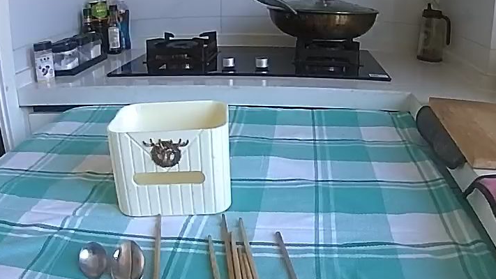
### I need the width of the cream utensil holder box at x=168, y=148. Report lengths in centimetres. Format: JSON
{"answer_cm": 15.6}

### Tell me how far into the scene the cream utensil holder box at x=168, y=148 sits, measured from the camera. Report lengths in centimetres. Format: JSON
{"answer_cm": 53.3}

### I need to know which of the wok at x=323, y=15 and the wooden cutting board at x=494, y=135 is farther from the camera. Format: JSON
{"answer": "wok"}

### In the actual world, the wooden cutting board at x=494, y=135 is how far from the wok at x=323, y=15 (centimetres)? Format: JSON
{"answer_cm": 59.2}

